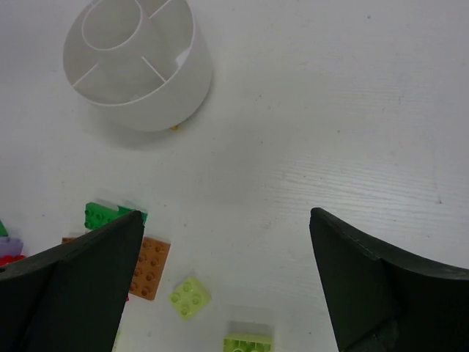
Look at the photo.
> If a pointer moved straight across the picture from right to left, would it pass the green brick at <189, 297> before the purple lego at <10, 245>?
Yes.
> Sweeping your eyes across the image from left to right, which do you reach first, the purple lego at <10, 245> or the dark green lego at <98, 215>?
The purple lego.
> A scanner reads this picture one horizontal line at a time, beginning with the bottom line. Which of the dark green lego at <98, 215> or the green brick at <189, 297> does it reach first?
The green brick.
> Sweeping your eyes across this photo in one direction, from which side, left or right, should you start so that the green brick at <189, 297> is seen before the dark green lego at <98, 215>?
Right.
